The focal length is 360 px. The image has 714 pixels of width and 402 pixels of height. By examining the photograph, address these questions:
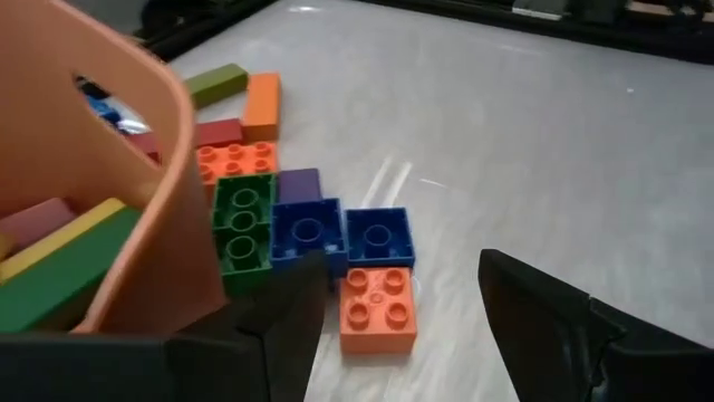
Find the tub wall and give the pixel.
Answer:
(169, 201)

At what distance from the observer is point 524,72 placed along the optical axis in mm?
340

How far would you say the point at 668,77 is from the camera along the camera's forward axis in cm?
33.9

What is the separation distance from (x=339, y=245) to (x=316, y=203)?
22mm

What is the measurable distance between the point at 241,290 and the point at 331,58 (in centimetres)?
25.8

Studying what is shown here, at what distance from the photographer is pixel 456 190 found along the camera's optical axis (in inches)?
9.07

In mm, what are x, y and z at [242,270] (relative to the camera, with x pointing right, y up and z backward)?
(-53, -30, -164)

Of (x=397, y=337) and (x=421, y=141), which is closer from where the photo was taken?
(x=397, y=337)

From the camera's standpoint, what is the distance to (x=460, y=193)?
0.228 meters

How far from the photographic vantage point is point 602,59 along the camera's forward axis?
362 millimetres

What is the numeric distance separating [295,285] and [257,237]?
0.105 m

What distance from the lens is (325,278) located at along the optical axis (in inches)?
4.10

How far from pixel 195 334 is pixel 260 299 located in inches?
0.58

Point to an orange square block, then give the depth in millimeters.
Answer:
(379, 308), 153 millimeters

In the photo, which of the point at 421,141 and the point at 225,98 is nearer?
the point at 421,141

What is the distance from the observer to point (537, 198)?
8.95 inches

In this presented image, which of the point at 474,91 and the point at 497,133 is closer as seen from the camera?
the point at 497,133

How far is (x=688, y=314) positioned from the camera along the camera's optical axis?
0.577ft

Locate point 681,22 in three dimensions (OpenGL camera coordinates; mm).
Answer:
(330, 187, -368)
